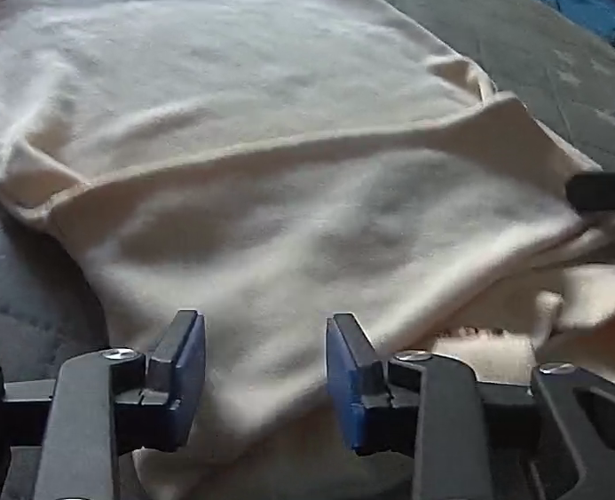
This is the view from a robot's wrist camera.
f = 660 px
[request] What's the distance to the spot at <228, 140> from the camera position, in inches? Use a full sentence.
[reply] From the viewpoint of this photo, the spot at <228, 140> is 10.6 in away.
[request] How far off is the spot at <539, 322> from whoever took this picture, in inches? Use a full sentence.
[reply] The depth of the spot at <539, 322> is 8.3 in.
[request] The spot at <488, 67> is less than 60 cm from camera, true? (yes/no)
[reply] yes
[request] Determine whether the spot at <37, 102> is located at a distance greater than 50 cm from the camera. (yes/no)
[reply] no
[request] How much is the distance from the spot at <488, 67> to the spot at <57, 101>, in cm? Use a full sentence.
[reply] In the real scene, the spot at <488, 67> and the spot at <57, 101> are separated by 27.6 cm, point to point.
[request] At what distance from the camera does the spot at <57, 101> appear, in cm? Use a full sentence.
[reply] The spot at <57, 101> has a depth from the camera of 26.4 cm.
